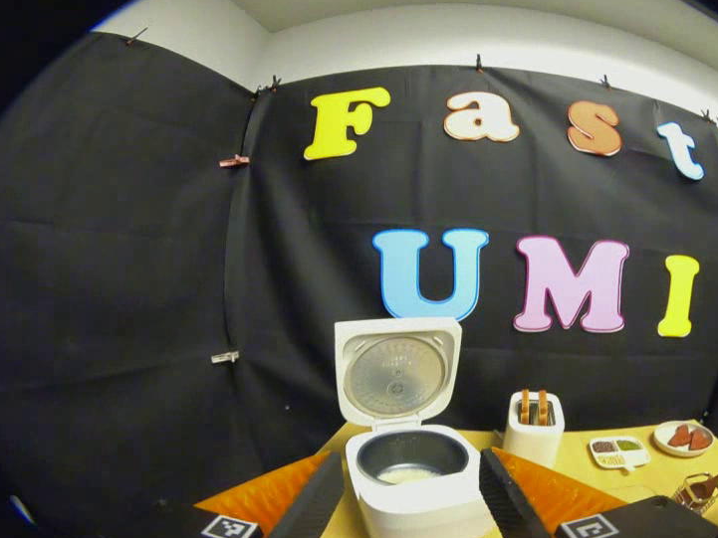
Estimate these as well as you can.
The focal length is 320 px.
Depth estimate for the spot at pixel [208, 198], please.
969 millimeters from the camera.

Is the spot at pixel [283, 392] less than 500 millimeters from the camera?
no

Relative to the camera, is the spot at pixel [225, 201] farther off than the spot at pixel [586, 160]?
yes

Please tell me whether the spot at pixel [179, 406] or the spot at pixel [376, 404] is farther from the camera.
The spot at pixel [179, 406] is further away.

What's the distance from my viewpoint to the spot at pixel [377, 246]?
940 millimeters, roughly.

